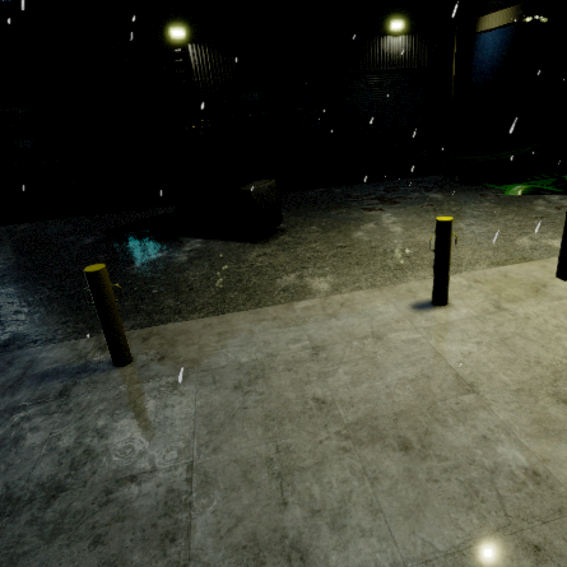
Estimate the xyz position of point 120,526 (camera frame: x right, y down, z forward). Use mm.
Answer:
(-1120, 1698, 3030)

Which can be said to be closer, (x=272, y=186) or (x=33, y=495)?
(x=33, y=495)

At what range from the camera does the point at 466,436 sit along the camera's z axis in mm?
3308

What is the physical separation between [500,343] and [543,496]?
76.7 inches

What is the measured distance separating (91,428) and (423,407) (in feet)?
10.1

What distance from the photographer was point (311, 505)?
2957 millimetres

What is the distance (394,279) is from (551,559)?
453cm

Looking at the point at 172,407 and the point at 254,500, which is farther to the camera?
the point at 172,407

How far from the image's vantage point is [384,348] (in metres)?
4.59

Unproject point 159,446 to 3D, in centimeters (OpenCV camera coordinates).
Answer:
(-104, 140, 367)

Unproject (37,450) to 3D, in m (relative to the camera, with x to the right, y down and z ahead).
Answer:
(-2.12, 1.45, 3.83)

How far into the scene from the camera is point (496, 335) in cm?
455

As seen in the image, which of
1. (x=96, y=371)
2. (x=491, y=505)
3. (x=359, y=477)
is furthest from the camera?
(x=96, y=371)

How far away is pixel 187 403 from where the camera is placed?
415 centimetres

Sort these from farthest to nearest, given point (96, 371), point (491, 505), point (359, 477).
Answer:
point (96, 371)
point (359, 477)
point (491, 505)

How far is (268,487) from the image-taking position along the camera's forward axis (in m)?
3.14

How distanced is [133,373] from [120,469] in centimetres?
136

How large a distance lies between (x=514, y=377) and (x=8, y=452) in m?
4.70

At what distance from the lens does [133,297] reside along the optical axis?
7000mm

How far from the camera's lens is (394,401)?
3.79 m

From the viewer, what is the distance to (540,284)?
5.54 m

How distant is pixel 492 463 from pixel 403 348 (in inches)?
64.8

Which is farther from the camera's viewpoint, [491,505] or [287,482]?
[287,482]
